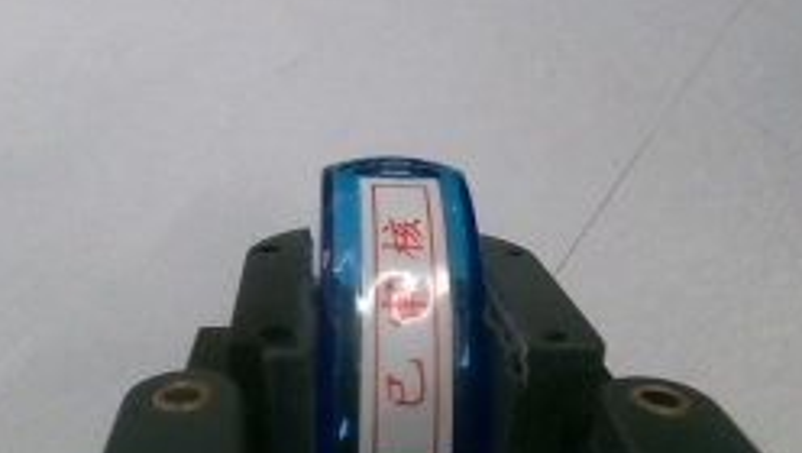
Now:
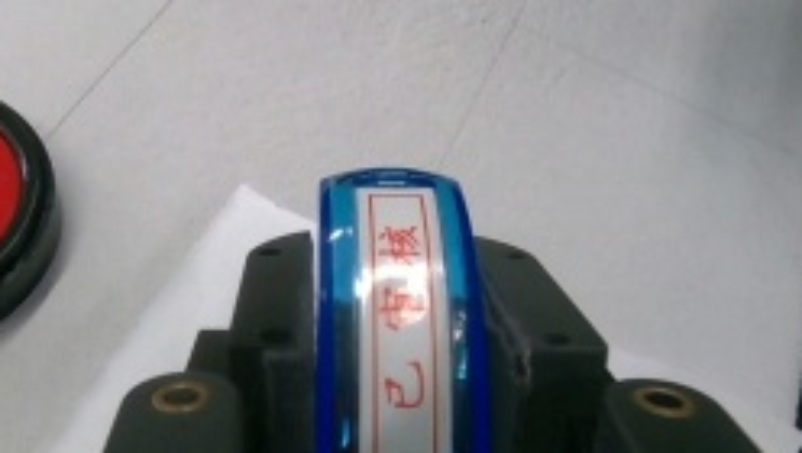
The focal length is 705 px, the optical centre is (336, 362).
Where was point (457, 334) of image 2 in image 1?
moved
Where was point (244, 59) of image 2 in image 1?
[694, 273]
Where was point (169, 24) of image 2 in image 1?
[616, 217]
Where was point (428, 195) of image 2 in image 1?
moved
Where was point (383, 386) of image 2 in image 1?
moved
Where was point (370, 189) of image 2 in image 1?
moved
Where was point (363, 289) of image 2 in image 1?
moved
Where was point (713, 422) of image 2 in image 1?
on the gripper
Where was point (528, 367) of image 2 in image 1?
on the gripper
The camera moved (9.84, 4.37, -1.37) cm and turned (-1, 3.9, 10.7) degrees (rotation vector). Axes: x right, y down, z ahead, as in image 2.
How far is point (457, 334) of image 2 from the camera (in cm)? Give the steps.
In image 1: it moved, so can't triangulate
Estimated depth ≈ 9.3 cm
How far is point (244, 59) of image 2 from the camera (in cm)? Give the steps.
In image 1: (694, 273)
Lens distortion: small
With the camera's turn undone = (694, 273) rotated by (1, -3.9, -10.7) degrees = (614, 205)
Shift in x = 614 - 244 = 370 px
Pixels from centre = 614 - 336 = 278 px
Depth = (focal length * move right - pixels from centre * move ahead) / shift = (705 * 9.84 - 278 * (-1.37)) / 370 = (6937.2 - (-380.86)) / 370 = 7318.06 / 370 = 19.8 cm
